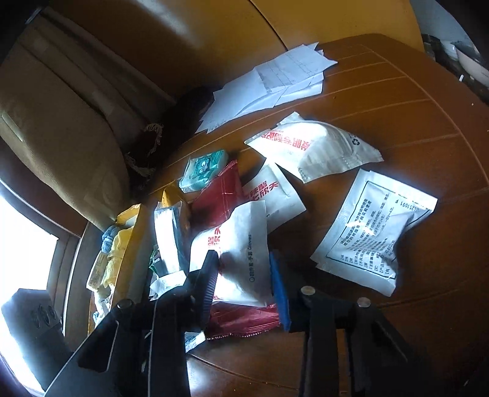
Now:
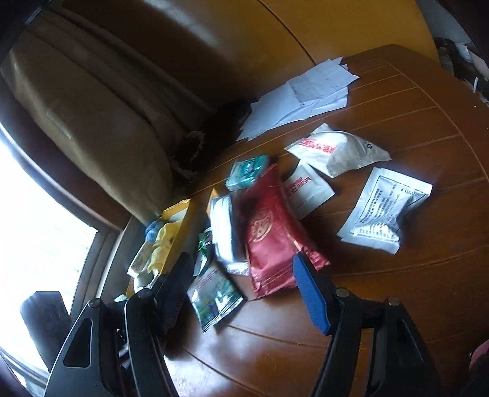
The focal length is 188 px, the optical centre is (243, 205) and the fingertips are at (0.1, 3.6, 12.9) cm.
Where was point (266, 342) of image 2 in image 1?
[230, 379]
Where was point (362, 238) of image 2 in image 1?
[344, 268]
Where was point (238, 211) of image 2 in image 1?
[187, 224]
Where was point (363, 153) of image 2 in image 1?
[348, 151]
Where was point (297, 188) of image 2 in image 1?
[259, 196]
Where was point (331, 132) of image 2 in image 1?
[303, 122]
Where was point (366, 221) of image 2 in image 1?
[350, 242]
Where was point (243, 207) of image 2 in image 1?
[193, 219]
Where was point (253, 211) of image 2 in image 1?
[204, 225]
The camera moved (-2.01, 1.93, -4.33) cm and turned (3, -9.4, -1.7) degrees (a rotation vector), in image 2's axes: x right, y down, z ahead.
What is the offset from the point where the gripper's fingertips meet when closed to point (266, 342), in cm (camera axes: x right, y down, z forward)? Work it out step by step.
In image 1: (230, 379)
Lens distortion: too large to triangulate
Estimated depth ≈ 14.3 cm
Right of the camera ≈ 2.2 cm
Down from the camera ≈ 13.0 cm
From the fingertips = (right, down, depth) - fingertips = (2.2, 13.0, 14.3) - (0.1, 3.6, 12.9) = (2.1, 9.4, 1.4) cm
Would closing now pinch that exact spot? no
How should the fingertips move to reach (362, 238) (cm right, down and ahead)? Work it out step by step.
In image 1: (344, 268)
Lens distortion: large, but it has little effect on this depth
Without the rotation = (344, 268) rotated by (-3, 9.4, 1.7) degrees = (388, 291)
Parallax in y = 291 - 238 = 53 px
Pixels from centre = 291 - 205 = 86 px
Depth = (focal length × move down - pixels from centre × move ahead) / parallax = (188 × 1.93 - 86 × (-4.33)) / 53 = (362.84 - (-372.38)) / 53 = 735.22 / 53 = 13.9 cm
Right of the camera ≈ 10.3 cm
Down from the camera ≈ 2.9 cm
From the fingertips = (right, down, depth) - fingertips = (10.3, 2.9, 13.9) - (0.1, 3.6, 12.9) = (10.2, -0.7, 1.0) cm
Would closing now pinch that exact spot? no
